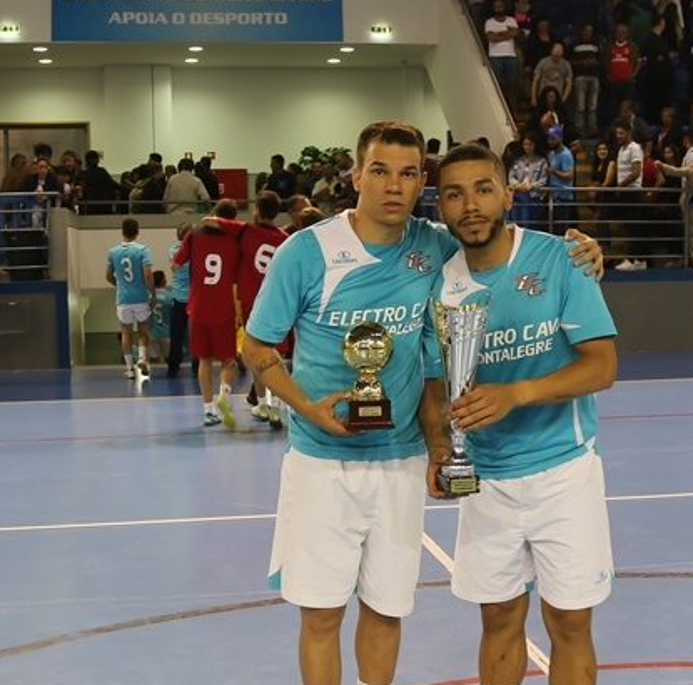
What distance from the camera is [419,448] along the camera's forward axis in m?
4.04

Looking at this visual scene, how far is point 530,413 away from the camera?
3.83 m

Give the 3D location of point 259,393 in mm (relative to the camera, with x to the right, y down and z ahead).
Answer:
(-766, 450, 12305)

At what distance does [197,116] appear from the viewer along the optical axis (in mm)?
26970

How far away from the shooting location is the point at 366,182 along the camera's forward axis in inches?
155

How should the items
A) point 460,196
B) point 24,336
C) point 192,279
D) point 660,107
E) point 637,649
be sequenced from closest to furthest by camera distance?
point 460,196 < point 637,649 < point 192,279 < point 24,336 < point 660,107

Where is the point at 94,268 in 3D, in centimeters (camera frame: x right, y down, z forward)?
(-372, -110, 2072)

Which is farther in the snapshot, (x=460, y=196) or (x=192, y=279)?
(x=192, y=279)

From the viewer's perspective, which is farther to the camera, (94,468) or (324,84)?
(324,84)

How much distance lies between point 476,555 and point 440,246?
0.89 metres

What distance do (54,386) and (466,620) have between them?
32.9ft

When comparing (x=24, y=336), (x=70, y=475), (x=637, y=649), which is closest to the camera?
(x=637, y=649)

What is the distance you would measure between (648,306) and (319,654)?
1491 cm

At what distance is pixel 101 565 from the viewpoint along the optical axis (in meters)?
6.92

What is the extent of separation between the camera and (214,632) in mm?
5718

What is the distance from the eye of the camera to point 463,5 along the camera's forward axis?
22.2 metres

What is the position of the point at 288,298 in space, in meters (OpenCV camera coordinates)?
(-0.16, -0.12, 3.94)

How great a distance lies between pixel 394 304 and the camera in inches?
155

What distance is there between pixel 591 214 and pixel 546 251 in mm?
15005

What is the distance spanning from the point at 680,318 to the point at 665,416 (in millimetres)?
6932

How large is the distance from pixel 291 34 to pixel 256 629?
706 inches

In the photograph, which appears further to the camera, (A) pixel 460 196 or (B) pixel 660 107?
(B) pixel 660 107

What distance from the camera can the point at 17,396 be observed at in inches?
559
